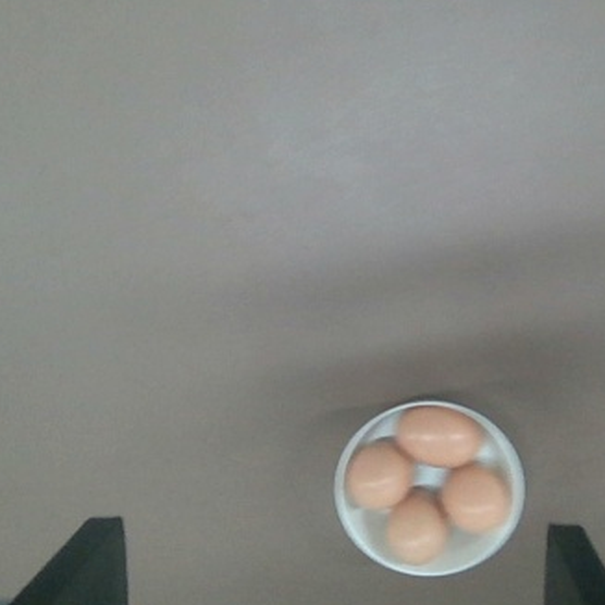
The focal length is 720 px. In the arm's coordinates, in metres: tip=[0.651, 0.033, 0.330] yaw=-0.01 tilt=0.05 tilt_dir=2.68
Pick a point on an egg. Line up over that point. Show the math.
Egg: at (441, 437)
Going straight down, the gripper lands at: (391, 318)
Offset right in the image: about 0.034 m
Offset up in the image: about -0.071 m
Image right, in the arm's axes = (cos(yaw), sin(yaw)) = (cos(-0.01), sin(-0.01)) = (1.000, -0.010)
Image up, in the arm's axes = (-sin(yaw), cos(yaw)) = (0.010, 1.000)
Move = offset right * image right + offset up * image up = 0.034 * (1.000, -0.010) + (-0.071) * (0.010, 1.000) = (0.033, -0.071) m
New position = tip + move = (0.651, 0.033) + (0.033, -0.071) = (0.684, -0.038) m
Distance to move = sqrt(0.033^2 + (-0.071)^2) = 0.078 m
Already lined up (within 0.02 m)? 0.078 >= 0.02, so no
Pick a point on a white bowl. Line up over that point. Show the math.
White bowl: at (465, 552)
Going straight down, the gripper lands at: (391, 318)
Offset right in the image: about 0.050 m
Offset up in the image: about -0.153 m
Image right, in the arm's axes = (cos(yaw), sin(yaw)) = (cos(-0.01), sin(-0.01)) = (1.000, -0.010)
Image up, in the arm's axes = (-sin(yaw), cos(yaw)) = (0.010, 1.000)
Move = offset right * image right + offset up * image up = 0.050 * (1.000, -0.010) + (-0.153) * (0.010, 1.000) = (0.048, -0.153) m
New position = tip + move = (0.651, 0.033) + (0.048, -0.153) = (0.699, -0.120) m
Distance to move = sqrt(0.048^2 + (-0.153)^2) = 0.160 m
Already lined up (within 0.02 m)? 0.160 >= 0.02, so no
